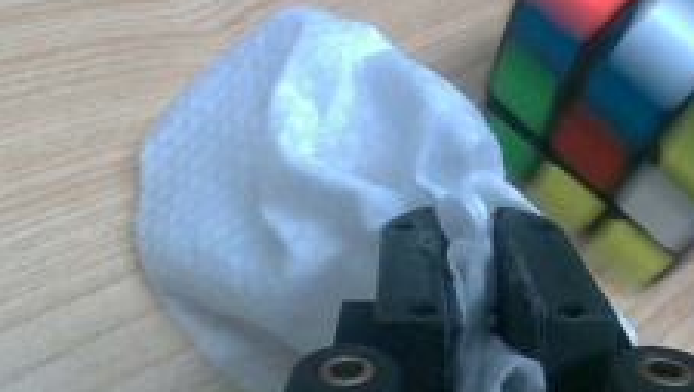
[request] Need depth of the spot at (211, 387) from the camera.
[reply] 116 millimeters, roughly.
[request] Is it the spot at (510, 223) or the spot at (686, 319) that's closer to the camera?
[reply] The spot at (510, 223) is the nearer one.
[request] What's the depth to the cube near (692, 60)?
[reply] 109 millimeters from the camera.
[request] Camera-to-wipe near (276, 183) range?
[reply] Its depth is about 97 millimeters.
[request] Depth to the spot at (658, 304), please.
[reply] About 145 millimeters from the camera.
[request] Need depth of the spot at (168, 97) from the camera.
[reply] Around 156 millimeters.
